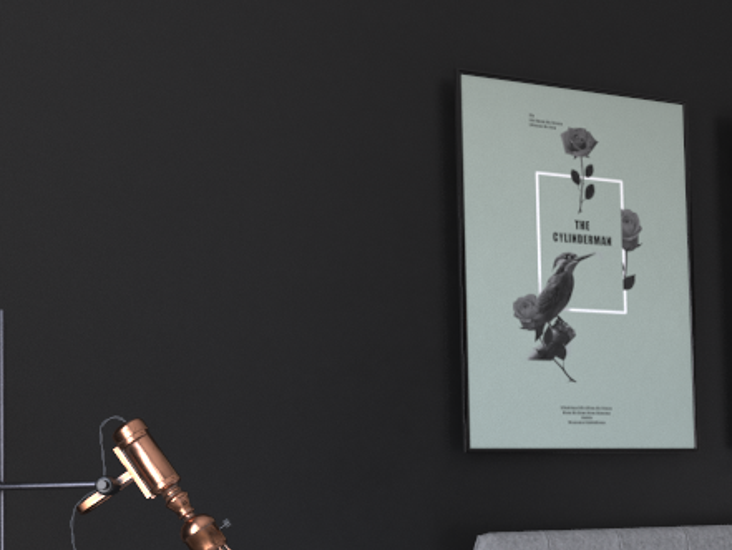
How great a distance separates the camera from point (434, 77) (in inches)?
166

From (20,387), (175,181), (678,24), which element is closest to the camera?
(20,387)

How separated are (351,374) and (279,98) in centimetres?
75

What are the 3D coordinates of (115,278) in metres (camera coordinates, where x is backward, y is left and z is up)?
(-3.77, 0.62, -0.01)

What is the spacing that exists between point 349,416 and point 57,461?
30.3 inches

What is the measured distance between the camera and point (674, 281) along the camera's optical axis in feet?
14.4

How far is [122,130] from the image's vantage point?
12.6 feet

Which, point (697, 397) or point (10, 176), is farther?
point (697, 397)

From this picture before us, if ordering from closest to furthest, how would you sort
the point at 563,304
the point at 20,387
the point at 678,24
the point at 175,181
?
the point at 20,387
the point at 175,181
the point at 563,304
the point at 678,24

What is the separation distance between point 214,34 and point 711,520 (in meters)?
2.01

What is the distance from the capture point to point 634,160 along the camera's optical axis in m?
4.39

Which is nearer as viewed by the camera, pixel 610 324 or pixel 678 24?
pixel 610 324

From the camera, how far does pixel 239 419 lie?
3.84 meters

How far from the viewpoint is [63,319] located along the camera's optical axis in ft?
12.2

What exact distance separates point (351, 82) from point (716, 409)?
1480mm

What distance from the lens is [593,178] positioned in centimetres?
432

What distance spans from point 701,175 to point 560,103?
21.9 inches

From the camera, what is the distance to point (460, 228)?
411 cm

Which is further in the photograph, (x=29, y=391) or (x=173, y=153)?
(x=173, y=153)

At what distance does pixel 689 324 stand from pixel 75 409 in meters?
1.83

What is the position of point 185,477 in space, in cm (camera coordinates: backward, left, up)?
(-375, 45, -51)

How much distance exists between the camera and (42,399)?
144 inches

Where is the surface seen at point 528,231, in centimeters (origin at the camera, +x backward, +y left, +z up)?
(-420, -46, 12)
